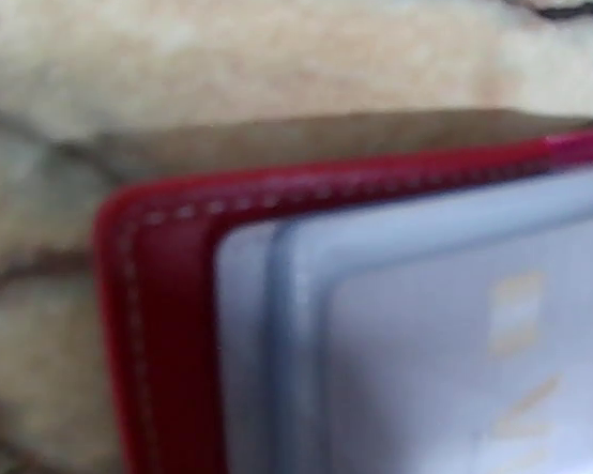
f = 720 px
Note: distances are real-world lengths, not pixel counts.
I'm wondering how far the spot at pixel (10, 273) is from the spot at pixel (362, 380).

They're about 0.041 m apart.

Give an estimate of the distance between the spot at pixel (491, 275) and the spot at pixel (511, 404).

Close to 0.022 m.

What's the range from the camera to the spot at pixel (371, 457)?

0.085 m, roughly.

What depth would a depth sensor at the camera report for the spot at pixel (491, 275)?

It's about 0.085 m away.

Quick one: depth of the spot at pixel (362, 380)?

Estimated at 0.080 m.

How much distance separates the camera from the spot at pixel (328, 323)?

Maybe 0.075 m.

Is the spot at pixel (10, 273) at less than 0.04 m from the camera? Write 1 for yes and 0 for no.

0

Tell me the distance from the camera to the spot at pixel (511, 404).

Around 0.094 m.

